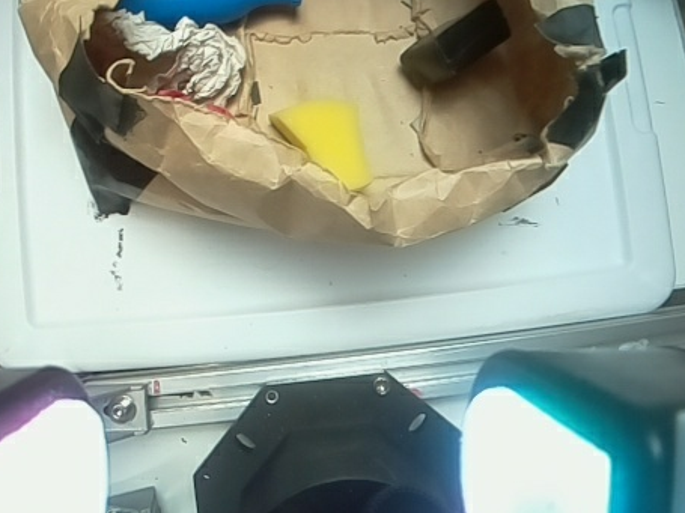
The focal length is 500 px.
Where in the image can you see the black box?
(453, 39)

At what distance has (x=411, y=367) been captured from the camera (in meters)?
0.296

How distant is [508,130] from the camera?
0.290m

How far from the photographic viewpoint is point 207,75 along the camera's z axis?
0.251 metres

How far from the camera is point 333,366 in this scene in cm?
28.9

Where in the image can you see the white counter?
(262, 291)

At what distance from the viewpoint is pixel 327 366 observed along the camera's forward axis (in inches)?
11.39

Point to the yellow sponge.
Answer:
(330,142)

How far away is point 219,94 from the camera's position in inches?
10.18

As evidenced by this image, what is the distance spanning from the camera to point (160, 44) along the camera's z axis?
236 mm

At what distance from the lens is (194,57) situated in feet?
0.807

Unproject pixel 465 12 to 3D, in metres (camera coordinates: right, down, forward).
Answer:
(0.073, -0.142, 0.289)
